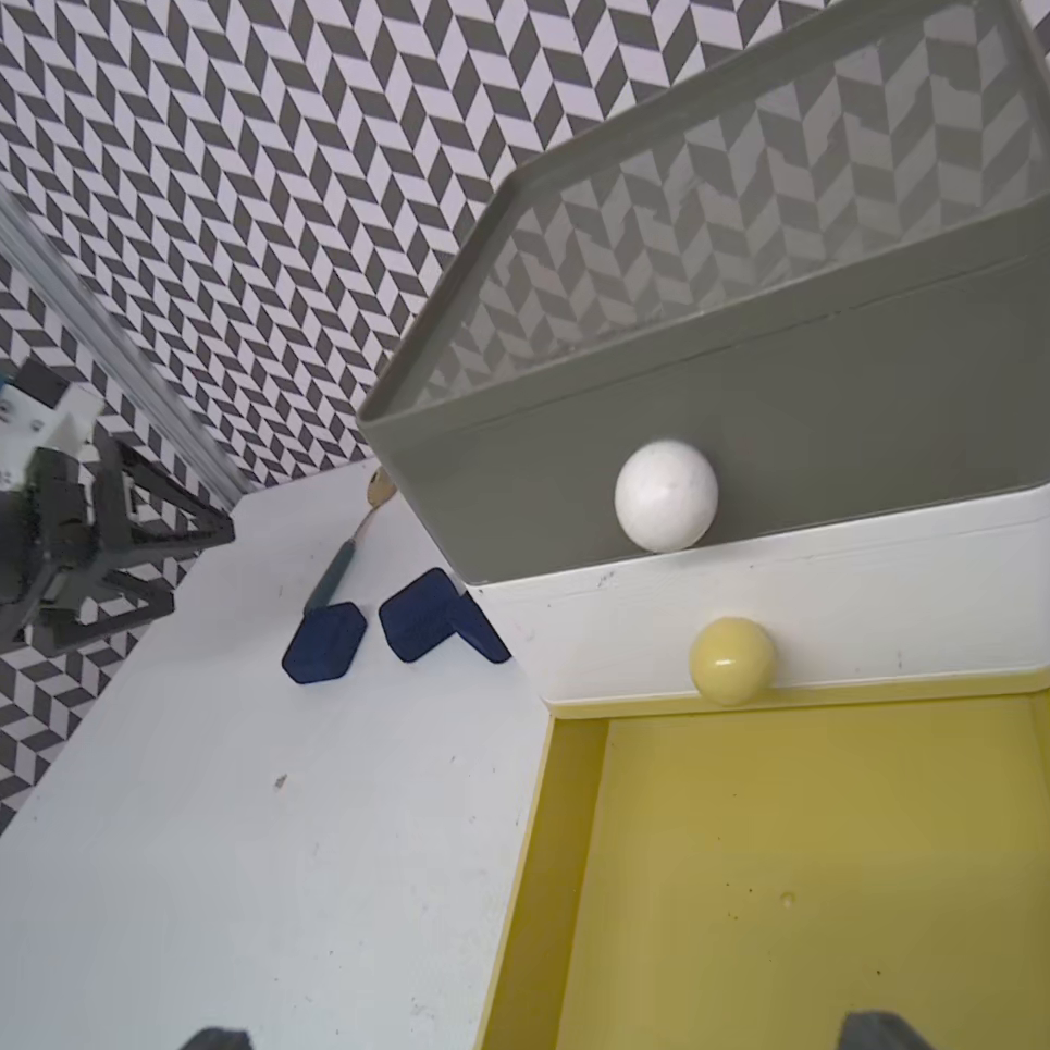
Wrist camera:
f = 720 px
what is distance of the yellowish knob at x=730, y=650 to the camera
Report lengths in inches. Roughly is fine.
Estimated at 9in.

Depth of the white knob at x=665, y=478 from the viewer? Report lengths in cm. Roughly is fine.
About 19cm from the camera.

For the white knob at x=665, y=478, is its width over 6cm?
nope

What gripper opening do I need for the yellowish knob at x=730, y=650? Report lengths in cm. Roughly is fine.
3cm, roughly.

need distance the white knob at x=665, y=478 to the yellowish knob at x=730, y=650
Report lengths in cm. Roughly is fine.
Straight line: 7cm.

